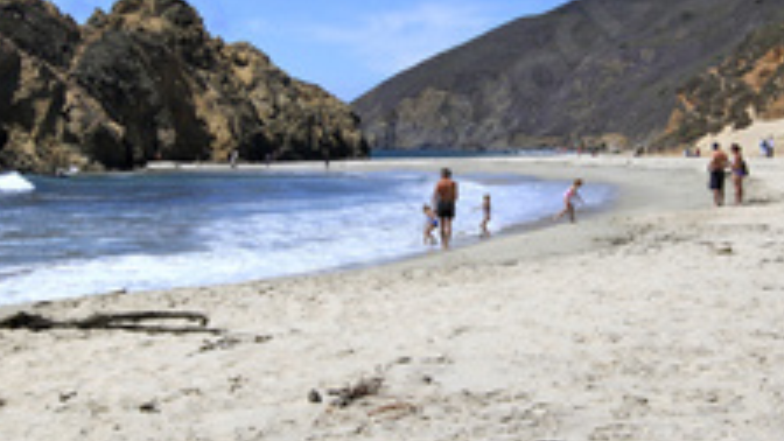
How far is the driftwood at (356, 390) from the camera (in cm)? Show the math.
Endpoints: (331, 400), (382, 382)
Real size: about 31.3 cm
Apparent size = sqrt((382 - 331)^2 + (400 - 382)^2) = 54 px
Focal length: about 980 px
Distance from the camera = focal length * real size / apparent size = 980 * 31.3 / 54 = 568.0 cm
